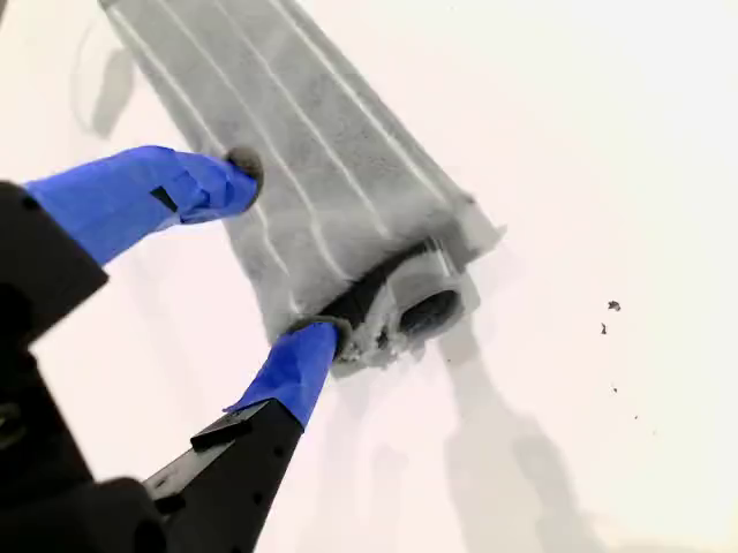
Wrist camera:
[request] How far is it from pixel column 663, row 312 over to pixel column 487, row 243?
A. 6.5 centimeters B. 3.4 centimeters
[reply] A
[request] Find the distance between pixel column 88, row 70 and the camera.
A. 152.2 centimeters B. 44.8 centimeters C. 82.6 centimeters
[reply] B
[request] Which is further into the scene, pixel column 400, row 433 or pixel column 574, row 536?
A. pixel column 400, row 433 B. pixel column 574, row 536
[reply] A
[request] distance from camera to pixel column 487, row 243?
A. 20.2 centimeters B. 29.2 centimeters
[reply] A
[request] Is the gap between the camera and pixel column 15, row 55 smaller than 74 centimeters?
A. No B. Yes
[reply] B
